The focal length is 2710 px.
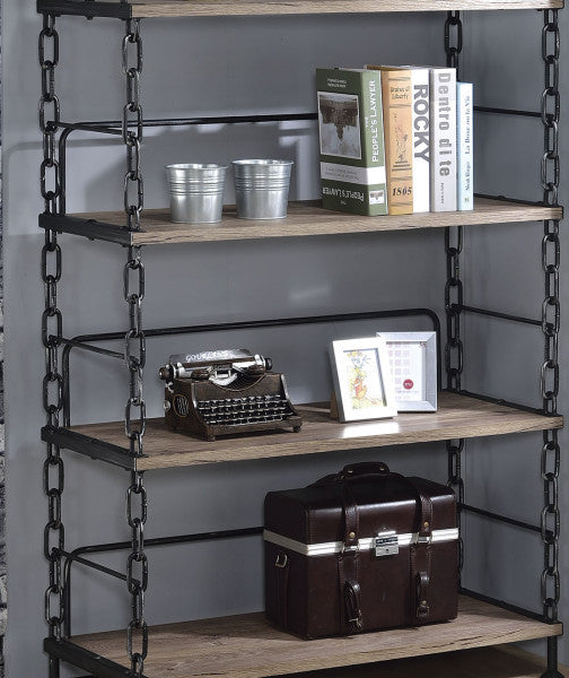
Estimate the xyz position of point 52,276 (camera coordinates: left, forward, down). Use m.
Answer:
(0.51, 5.96, -0.14)

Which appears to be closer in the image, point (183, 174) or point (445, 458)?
point (183, 174)

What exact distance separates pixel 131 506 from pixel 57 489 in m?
0.20

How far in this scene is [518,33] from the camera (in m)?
6.24

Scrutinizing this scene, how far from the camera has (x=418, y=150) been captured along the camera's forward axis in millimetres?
5845

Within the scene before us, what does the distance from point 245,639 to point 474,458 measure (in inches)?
37.9

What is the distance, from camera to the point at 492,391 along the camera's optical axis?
258 inches

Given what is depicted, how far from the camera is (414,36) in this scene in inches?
257

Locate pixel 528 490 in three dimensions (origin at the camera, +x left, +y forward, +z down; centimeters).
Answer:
(-57, 636, 36)

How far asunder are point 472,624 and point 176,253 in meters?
1.08

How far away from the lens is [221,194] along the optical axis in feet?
18.5

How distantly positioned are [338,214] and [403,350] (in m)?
0.46

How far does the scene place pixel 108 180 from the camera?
20.0 ft

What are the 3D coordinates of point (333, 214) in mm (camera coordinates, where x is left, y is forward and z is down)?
(-107, 5908, -273)

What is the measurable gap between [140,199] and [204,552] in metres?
1.29

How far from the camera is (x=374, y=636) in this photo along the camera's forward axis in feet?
19.5

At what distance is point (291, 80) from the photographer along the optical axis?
633 centimetres

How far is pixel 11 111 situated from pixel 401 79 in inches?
33.9

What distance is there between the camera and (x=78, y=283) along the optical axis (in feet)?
20.0
